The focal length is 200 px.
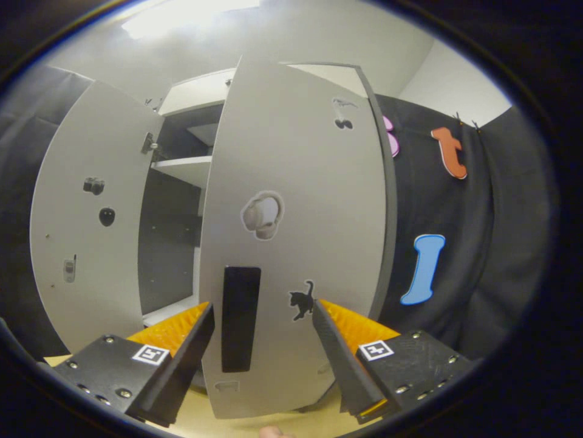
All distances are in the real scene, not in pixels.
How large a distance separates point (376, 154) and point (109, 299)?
23.17 inches

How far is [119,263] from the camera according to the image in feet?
0.904

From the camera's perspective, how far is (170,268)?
47.7 cm

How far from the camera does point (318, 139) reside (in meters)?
0.216

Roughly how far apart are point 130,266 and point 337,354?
17.40 inches

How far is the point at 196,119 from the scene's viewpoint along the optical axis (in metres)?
0.416

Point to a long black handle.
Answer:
(240, 317)

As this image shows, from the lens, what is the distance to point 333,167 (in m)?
0.225

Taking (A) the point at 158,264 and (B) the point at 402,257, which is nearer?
(A) the point at 158,264

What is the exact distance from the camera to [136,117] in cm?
27.7

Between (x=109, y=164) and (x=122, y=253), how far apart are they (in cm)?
21.5

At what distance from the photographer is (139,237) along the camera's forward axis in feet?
1.174

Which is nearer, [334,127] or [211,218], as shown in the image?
[211,218]

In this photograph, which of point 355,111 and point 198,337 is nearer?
point 198,337

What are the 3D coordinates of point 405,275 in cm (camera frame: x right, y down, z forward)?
(42.5, 22.4, 60.1)

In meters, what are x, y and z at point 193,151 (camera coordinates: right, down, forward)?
(-0.310, -0.255, 0.541)

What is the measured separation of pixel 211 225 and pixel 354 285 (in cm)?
19.8

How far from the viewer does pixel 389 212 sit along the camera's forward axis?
0.278 m
